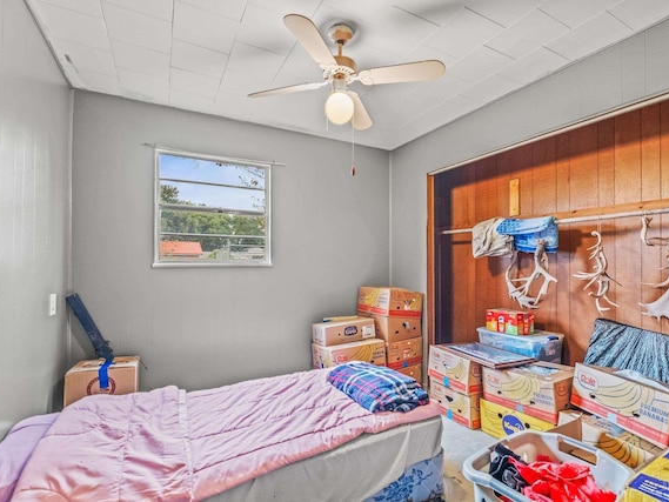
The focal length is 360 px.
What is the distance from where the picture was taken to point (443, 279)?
3871 millimetres

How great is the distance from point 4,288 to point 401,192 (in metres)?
3.45

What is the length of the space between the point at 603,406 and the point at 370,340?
192cm

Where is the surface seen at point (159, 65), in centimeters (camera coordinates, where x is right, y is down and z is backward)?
(-121, -128, -249)

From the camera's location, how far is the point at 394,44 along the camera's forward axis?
86.3 inches

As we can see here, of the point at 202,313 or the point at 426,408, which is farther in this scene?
the point at 202,313

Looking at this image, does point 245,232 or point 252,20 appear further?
point 245,232

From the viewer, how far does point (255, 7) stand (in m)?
1.90

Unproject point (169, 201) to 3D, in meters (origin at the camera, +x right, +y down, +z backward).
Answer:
(-1.46, -0.44, -3.21)

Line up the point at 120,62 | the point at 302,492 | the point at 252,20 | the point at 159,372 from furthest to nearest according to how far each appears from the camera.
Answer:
the point at 159,372 → the point at 120,62 → the point at 252,20 → the point at 302,492

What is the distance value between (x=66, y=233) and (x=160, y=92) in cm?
131

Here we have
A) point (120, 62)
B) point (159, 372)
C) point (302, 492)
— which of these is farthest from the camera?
point (159, 372)

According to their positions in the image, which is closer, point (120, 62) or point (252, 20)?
point (252, 20)

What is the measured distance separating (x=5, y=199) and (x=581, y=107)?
3271 millimetres

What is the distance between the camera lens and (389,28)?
2053 millimetres

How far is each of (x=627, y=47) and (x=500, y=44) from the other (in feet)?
2.36

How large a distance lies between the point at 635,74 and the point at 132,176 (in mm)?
3614

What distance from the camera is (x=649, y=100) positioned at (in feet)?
6.58

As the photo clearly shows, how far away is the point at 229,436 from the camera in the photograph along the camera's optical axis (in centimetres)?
183

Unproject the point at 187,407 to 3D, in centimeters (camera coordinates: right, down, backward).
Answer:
(-89, 95, -218)

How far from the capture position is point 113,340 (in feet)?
9.63

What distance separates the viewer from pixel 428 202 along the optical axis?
3.69 metres

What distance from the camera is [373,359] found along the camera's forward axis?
342 centimetres
